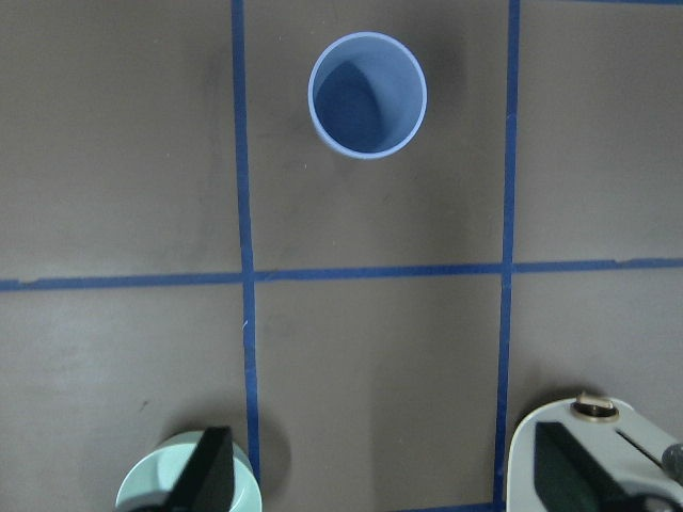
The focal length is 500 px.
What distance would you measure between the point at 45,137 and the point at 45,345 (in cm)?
17.6

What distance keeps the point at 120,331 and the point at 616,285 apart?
1.508ft

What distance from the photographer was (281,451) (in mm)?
463

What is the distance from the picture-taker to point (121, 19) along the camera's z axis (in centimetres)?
39.8

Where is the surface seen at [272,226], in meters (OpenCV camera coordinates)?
(-0.062, -0.026, 0.434)

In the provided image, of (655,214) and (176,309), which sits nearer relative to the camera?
(176,309)

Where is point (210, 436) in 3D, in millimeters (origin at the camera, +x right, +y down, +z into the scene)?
(-37, 50, 138)

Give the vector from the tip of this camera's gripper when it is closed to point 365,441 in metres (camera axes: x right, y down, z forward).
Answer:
(0.009, 0.118, 0.310)

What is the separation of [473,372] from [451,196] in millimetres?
169

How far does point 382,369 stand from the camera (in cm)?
46.3

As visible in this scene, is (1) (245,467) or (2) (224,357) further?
(2) (224,357)

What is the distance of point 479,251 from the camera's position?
17.97 inches

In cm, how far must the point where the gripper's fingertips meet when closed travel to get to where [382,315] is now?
29.6

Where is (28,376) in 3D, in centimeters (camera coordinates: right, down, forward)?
(-27.4, 10.4, 42.9)

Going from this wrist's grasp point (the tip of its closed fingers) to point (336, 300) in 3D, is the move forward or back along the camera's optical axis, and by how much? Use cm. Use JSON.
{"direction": "forward", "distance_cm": 28.9}

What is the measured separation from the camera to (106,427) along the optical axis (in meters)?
0.443

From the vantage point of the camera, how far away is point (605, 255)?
0.470 meters

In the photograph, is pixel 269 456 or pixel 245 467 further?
pixel 269 456

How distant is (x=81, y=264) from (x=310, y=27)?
0.278 m

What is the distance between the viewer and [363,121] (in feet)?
1.403

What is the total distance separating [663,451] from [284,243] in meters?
0.377

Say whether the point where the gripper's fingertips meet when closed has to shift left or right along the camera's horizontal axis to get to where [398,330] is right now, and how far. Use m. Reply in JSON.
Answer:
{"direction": "right", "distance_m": 0.039}

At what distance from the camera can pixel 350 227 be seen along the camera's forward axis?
1.447ft

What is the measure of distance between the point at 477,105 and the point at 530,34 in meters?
0.076

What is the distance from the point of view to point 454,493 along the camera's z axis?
0.488 m
